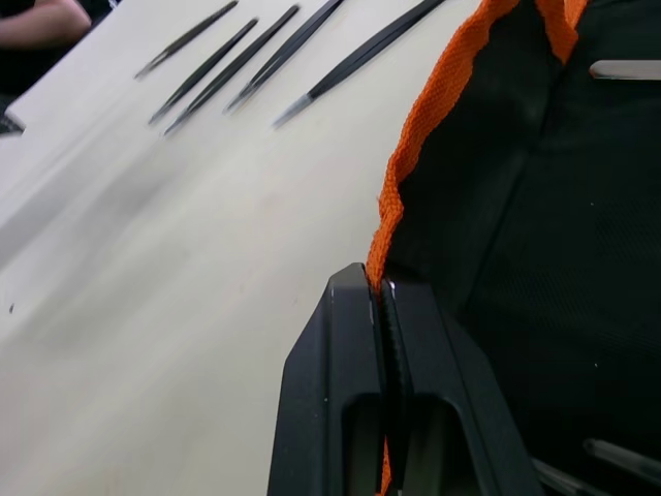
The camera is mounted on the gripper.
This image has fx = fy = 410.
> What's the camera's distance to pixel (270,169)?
21.6 centimeters
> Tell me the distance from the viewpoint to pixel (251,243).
19.3 centimeters
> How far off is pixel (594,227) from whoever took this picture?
11.0 centimeters
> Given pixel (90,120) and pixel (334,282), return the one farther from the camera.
Pixel (90,120)
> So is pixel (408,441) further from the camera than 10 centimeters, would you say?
No
